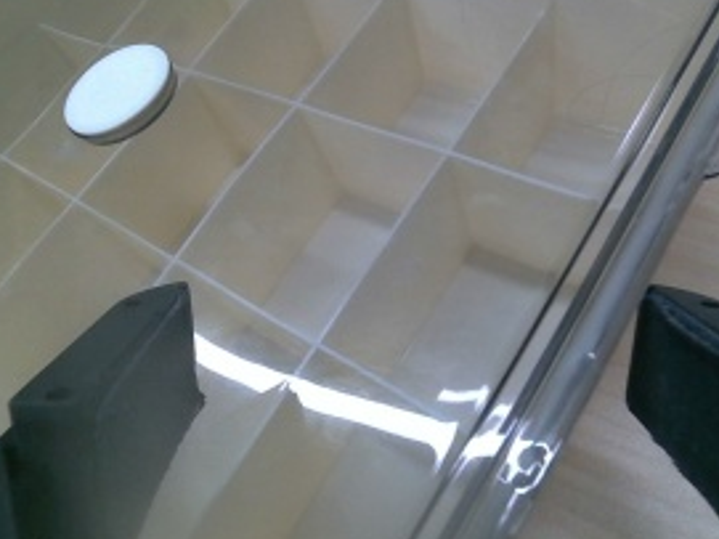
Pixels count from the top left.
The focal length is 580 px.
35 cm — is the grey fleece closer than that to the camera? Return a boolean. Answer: Grey fleece not found.
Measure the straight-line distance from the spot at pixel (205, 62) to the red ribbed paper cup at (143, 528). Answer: Not in frame.
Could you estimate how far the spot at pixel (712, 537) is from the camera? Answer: 13.9 cm.
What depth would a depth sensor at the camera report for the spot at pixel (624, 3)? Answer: 16.2 cm.
